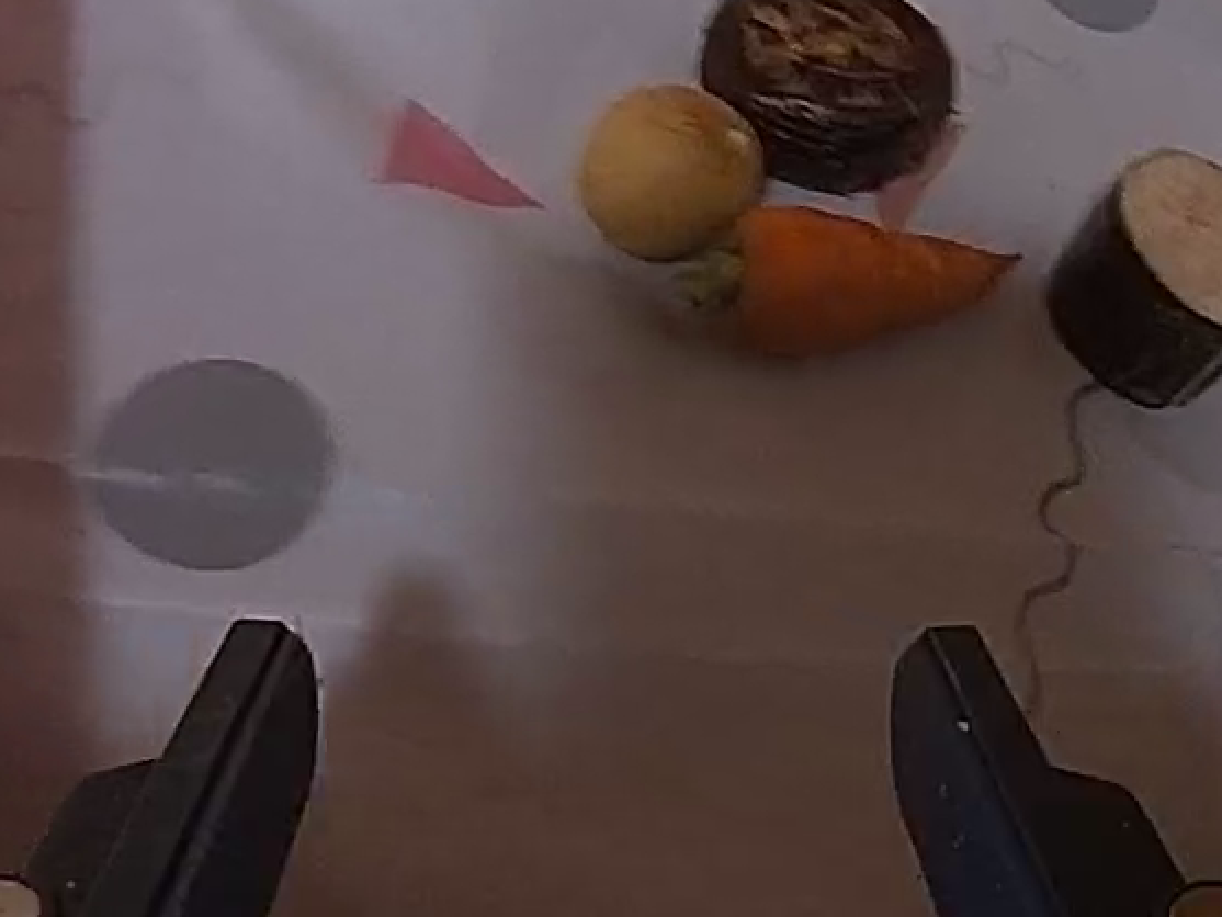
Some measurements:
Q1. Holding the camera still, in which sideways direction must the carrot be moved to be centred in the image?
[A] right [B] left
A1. [B]

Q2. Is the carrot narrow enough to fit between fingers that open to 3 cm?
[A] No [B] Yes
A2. [B]

